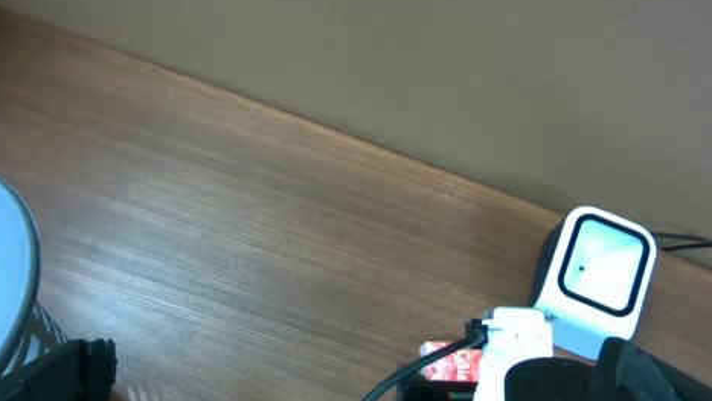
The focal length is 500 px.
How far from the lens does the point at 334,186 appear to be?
1.862 ft

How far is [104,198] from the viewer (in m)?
0.53

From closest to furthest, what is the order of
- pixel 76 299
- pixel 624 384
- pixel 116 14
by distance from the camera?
1. pixel 624 384
2. pixel 76 299
3. pixel 116 14

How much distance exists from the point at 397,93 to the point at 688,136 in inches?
10.89

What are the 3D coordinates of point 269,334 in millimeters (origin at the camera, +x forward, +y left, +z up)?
(474, 83, -128)

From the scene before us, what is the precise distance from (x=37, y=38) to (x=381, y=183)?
0.49m

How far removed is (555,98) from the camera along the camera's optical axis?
1.535 ft

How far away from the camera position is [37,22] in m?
0.65

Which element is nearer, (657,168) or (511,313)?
(511,313)

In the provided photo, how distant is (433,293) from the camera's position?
20.28 inches

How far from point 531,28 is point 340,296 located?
0.30m

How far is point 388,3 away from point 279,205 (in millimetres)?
238

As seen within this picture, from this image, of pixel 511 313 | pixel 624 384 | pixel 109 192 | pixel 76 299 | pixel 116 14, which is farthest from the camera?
pixel 116 14

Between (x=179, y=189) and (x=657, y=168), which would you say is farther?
(x=179, y=189)

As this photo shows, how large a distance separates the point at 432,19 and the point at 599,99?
17.0 cm

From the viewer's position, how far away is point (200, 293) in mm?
487

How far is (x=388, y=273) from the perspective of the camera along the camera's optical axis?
520mm

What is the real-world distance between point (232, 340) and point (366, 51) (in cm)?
31.4

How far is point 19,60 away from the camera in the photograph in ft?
2.01

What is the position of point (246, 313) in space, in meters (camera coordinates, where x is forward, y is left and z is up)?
(0.481, 0.107, -0.110)

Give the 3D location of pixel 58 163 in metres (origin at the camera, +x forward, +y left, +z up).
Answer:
(0.542, 0.332, 0.041)

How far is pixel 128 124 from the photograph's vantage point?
58.1 centimetres

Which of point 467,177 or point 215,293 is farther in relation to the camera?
point 467,177
